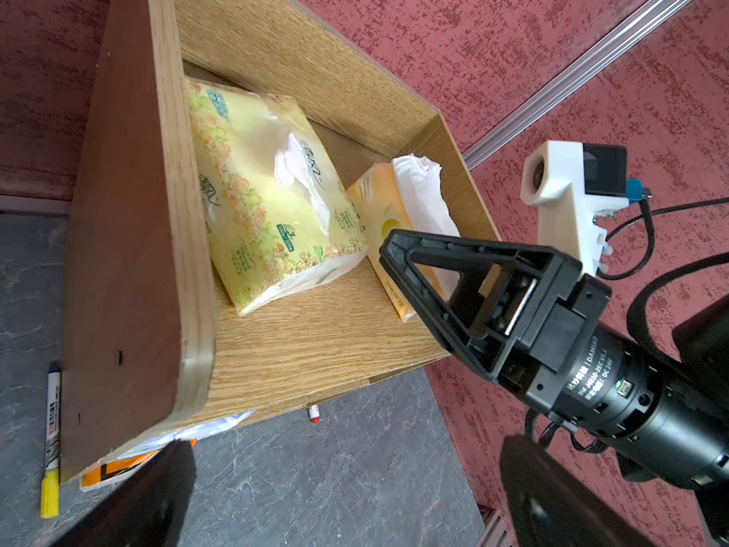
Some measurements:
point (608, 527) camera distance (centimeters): 6.4
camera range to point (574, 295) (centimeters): 16.1
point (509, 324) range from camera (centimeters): 15.7
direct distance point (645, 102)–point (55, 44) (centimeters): 85.1
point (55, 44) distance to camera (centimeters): 28.5
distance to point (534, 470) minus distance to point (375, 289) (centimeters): -21.0
